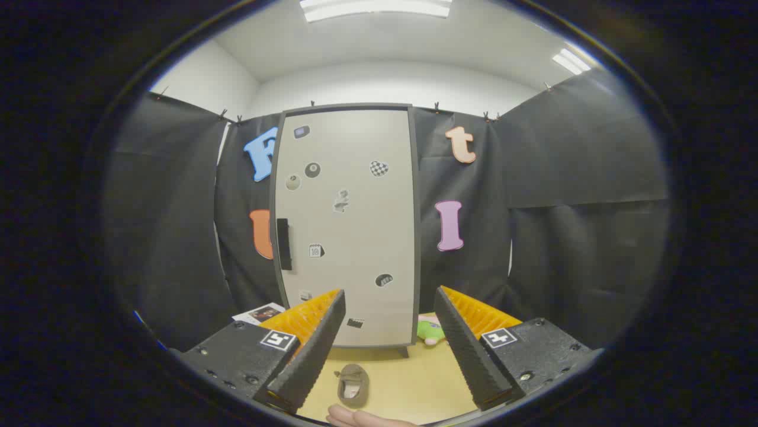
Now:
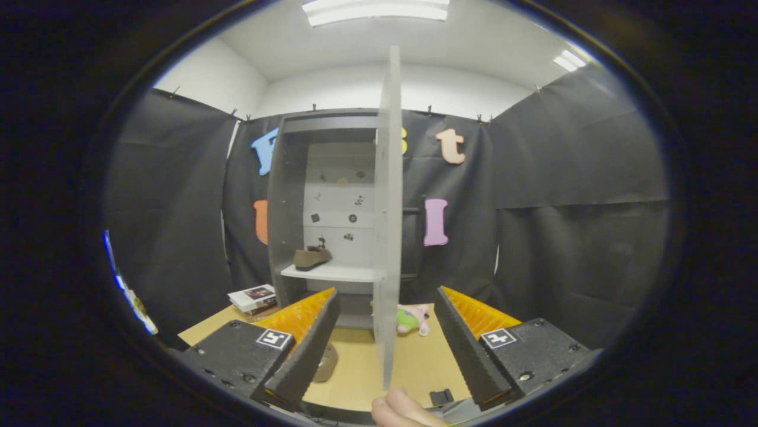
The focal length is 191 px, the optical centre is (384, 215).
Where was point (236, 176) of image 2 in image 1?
[233, 184]
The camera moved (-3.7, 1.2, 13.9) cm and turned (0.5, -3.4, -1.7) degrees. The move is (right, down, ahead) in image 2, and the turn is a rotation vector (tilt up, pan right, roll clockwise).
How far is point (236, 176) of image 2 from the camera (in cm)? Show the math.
Same point in image 1: (233, 184)
Lens distortion: too large to triangulate
Depth ~ 83.8 cm
